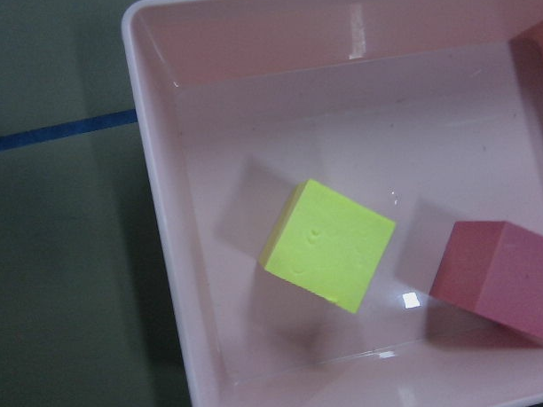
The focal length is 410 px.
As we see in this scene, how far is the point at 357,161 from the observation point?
32.0 cm

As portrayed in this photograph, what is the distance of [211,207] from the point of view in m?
0.306

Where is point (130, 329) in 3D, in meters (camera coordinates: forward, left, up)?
(0.294, 0.101, -0.090)

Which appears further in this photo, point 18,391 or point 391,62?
point 391,62

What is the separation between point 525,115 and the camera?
1.107ft

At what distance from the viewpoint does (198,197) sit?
1.002 feet

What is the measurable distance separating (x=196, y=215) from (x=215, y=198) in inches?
0.73

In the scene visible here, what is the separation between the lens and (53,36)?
30.4 cm

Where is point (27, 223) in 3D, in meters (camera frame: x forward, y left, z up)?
(0.293, 0.174, -0.014)

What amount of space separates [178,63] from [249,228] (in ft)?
0.411

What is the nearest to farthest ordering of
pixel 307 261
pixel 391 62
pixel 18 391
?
pixel 307 261, pixel 18 391, pixel 391 62

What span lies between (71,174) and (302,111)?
178 millimetres

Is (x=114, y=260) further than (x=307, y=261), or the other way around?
(x=114, y=260)

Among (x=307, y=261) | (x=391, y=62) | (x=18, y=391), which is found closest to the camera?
(x=307, y=261)

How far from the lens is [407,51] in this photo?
1.077 ft

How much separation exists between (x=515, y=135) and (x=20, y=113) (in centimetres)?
38.2

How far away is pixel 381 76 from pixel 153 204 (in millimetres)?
203

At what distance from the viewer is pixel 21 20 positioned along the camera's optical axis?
11.91 inches

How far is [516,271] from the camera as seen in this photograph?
0.263 metres

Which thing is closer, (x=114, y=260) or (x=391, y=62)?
(x=114, y=260)

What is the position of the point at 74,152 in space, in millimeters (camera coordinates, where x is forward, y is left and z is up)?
(299, 143, 38)

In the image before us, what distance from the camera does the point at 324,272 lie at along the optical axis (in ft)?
0.824

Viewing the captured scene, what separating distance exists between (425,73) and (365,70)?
4.9 centimetres
